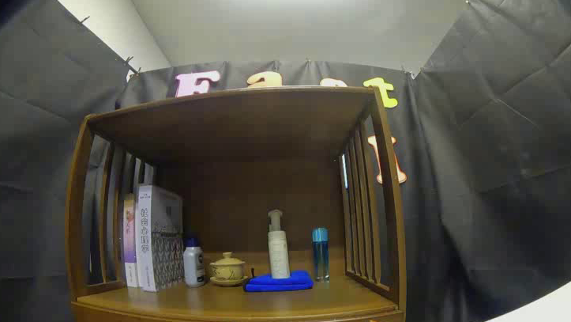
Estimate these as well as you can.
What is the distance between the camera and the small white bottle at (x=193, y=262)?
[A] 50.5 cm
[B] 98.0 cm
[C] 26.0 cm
A
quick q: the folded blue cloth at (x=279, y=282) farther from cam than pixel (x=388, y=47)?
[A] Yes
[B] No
B
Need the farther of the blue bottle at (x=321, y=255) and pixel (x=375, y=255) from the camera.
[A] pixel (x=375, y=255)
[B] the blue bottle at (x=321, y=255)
B
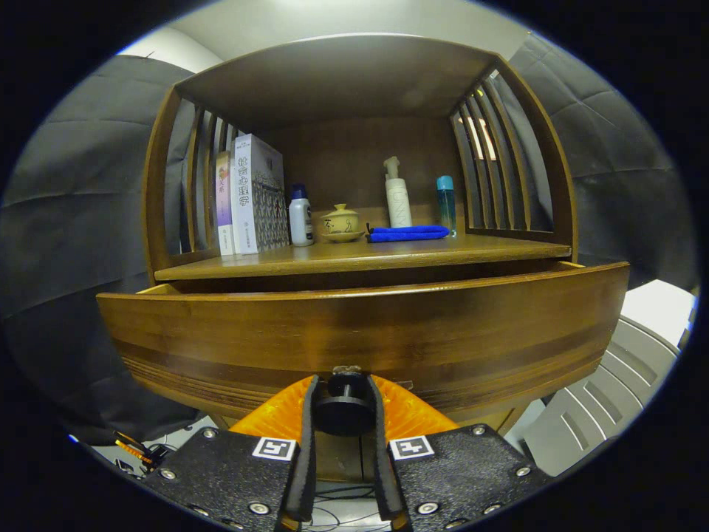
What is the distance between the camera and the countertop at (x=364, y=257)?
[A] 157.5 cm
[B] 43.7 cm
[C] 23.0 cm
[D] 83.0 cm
C
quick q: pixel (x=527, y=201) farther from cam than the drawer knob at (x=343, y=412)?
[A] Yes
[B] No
A
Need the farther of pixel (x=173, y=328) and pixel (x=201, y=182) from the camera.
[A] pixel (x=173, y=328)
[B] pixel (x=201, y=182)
B
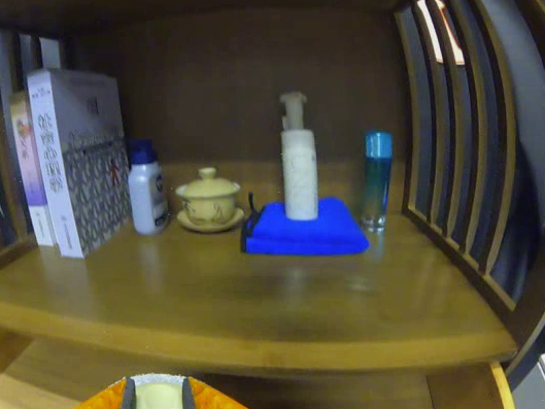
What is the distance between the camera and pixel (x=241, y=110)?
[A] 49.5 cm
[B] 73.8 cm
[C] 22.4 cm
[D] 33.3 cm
A
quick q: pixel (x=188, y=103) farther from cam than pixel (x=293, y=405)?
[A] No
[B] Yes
B
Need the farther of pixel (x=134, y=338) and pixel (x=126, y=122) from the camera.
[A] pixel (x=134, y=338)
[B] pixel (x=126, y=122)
B
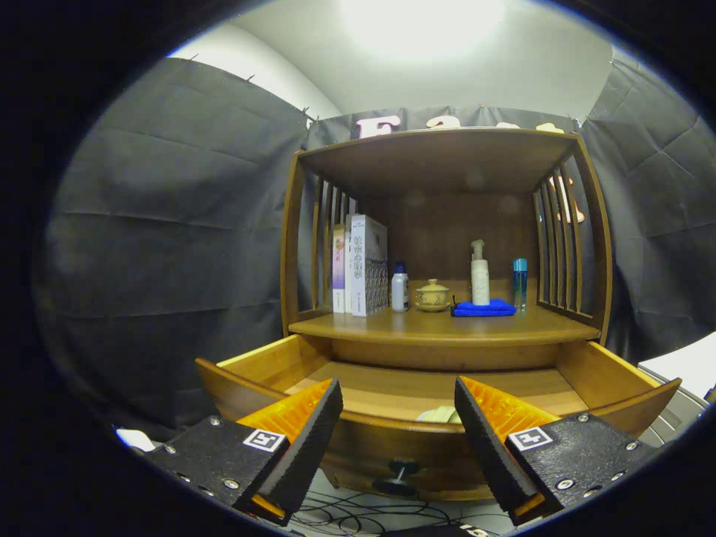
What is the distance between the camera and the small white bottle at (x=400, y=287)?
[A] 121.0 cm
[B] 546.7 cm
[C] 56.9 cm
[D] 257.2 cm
C
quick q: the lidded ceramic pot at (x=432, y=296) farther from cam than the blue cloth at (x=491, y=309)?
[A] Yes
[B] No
A
